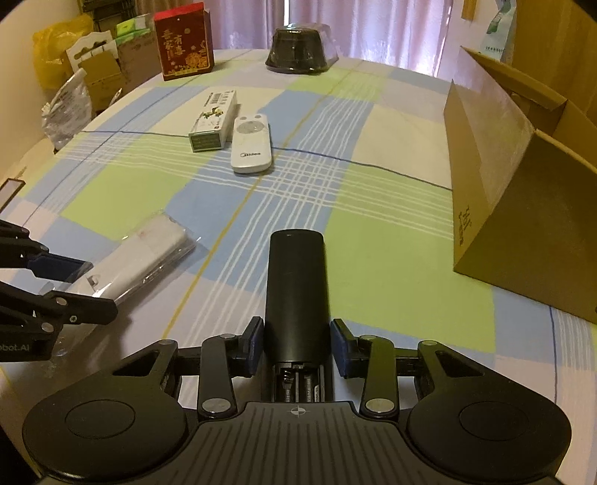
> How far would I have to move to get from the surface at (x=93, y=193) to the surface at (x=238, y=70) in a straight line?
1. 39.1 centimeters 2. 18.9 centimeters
1. 39.1 centimeters
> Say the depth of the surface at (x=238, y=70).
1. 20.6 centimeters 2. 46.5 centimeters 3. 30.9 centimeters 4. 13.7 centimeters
2. 46.5 centimeters
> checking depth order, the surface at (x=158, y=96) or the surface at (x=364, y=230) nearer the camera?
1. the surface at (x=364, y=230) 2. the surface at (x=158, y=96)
1. the surface at (x=364, y=230)
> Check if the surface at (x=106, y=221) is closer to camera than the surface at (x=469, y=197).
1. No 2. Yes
1. No
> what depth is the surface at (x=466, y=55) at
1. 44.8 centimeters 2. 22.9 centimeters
2. 22.9 centimeters
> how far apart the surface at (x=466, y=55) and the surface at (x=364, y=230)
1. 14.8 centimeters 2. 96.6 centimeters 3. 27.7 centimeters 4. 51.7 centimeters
3. 27.7 centimeters
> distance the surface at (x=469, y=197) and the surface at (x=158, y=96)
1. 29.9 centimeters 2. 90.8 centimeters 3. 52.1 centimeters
3. 52.1 centimeters
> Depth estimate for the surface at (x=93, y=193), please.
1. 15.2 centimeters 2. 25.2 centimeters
2. 25.2 centimeters
